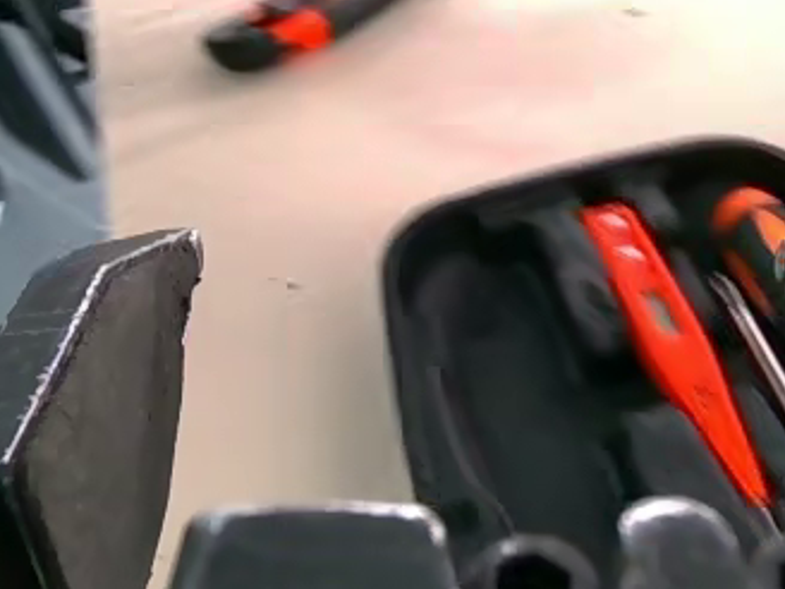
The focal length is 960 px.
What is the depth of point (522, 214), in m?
0.30
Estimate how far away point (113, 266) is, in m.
0.08
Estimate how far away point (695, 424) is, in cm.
24.2
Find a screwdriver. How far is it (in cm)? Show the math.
Position in the image: (676, 353)
Opposite edges: (655, 382), (714, 349)
Apparent size = sqrt((714 - 655)^2 + (382 - 349)^2) = 68 px
Physical size: about 1.9 cm
Depth = focal length * physical size / apparent size = 960 * 1.9 / 68 = 26.8 cm
